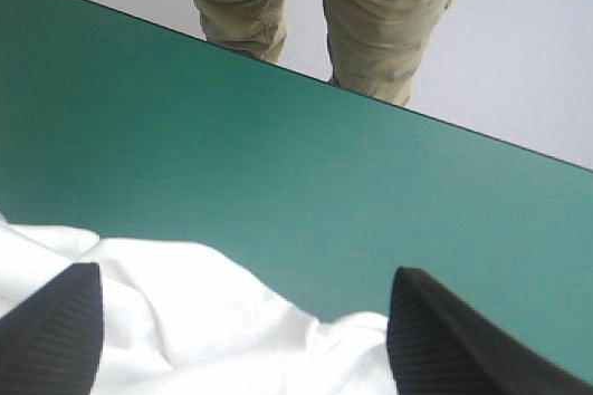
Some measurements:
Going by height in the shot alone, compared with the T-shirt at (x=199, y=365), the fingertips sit higher.
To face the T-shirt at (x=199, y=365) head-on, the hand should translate 2.3 centimetres left and 13.0 centimetres down.
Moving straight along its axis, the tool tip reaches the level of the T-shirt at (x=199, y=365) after 13.0 centimetres.
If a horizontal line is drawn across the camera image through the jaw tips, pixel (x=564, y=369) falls below it.
